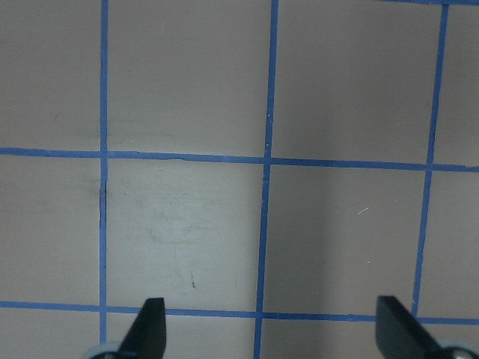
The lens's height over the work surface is 20.1 in.
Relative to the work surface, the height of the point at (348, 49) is 0.0 in.
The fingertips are 14.1 in off the work surface.
